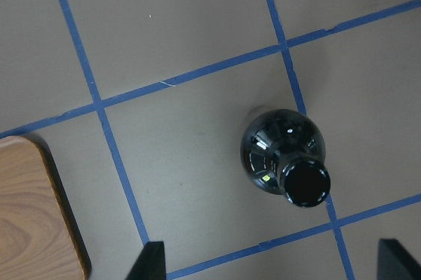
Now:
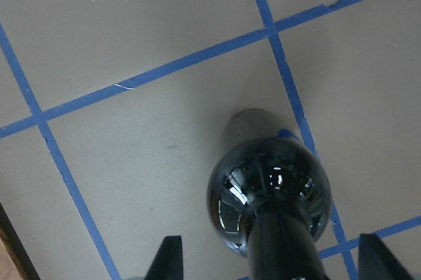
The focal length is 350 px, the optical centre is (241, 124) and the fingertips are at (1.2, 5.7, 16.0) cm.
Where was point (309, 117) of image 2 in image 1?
[310, 115]
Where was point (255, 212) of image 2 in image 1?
[275, 152]
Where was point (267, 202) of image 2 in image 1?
[283, 145]
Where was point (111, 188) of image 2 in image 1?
[149, 165]
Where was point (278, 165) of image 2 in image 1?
[290, 127]
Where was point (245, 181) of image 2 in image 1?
[266, 136]
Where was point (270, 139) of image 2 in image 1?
[285, 110]
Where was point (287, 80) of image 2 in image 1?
[294, 85]
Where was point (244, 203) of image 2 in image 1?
[265, 148]
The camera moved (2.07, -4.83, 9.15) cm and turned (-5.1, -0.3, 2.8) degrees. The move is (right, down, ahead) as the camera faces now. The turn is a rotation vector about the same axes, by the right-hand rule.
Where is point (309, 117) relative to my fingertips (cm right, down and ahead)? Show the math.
In image 1: (310, 115)
Lens distortion: small
With the camera's turn undone = (310, 115) rotated by (5.1, 0.3, -2.8) degrees = (311, 80)
Shift in y = 80 - 117 = -37 px
Pixels from centre = 80 - 124 = -44 px
Depth = (focal length * move down - pixels from centre * move ahead) / shift = (350 * (-4.83) - (-44) * 9.15) / (-37) = (-1690.5 - (-402.6)) / (-37) = -1287.9 / (-37) = 34.8 cm
Right of the camera = (x - centre x) * depth / focal length = (309 - 241) * 34.8 / 350 = 6.8 cm
Down from the camera = (y - centre y) * depth / focal length = (117 - 124) * 34.8 / 350 = -0.7 cm
Offset = (right, down, depth) - fingertips = (6.8, -0.7, 34.8) - (1.2, 5.7, 16.0) = (5.6, -6.4, 18.8) cm
Is that point where the fingertips would close? no
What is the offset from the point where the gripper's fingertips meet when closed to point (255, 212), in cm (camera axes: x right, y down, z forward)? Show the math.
In image 1: (275, 152)
Lens distortion: small
With the camera's turn undone = (275, 152) rotated by (5.1, 0.3, -2.8) degrees = (277, 119)
Shift in y = 119 - 212 = -93 px
Pixels from centre = 119 - 124 = -5 px
Depth = (focal length * move down - pixels from centre * move ahead) / shift = (350 * (-4.83) - (-5) * 9.15) / (-93) = (-1690.5 - (-45.75)) / (-93) = -1644.75 / (-93) = 17.7 cm
Right of the camera = (x - centre x) * depth / focal length = (255 - 241) * 17.7 / 350 = 0.7 cm
Down from the camera = (y - centre y) * depth / focal length = (212 - 124) * 17.7 / 350 = 4.5 cm
Offset = (right, down, depth) - fingertips = (0.7, 4.5, 17.7) - (1.2, 5.7, 16.0) = (-0.5, -1.2, 1.7) cm
Is that point where the fingertips would close? no
